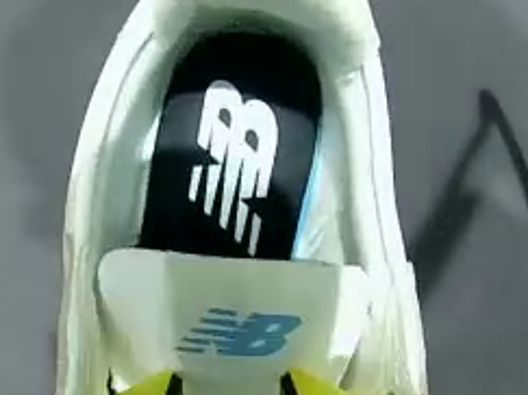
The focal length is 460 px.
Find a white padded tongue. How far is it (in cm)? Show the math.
Location: (214, 320)
Edges: (103, 316), (366, 316)
Span in pixels = 366 − 103 = 263 px
Actual span ≈ 6.9 cm
Distance from the camera = focal length × actual span ÷ span in pixels = 460 × 6.9 ÷ 263 = 12.1 cm
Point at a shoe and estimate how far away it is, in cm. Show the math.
Location: (244, 218)
Edges: (64, 302), (402, 251)
Span in pixels = √((402 − 64)² + (302 − 251)²) = 342 px
Actual span ≈ 8.9 cm
Distance from the camera = focal length × actual span ÷ span in pixels = 460 × 8.9 ÷ 342 = 12.0 cm
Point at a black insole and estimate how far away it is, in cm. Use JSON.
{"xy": [200, 172], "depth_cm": 12.8}
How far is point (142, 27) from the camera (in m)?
0.105
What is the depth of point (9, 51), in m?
0.191
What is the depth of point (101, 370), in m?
0.116
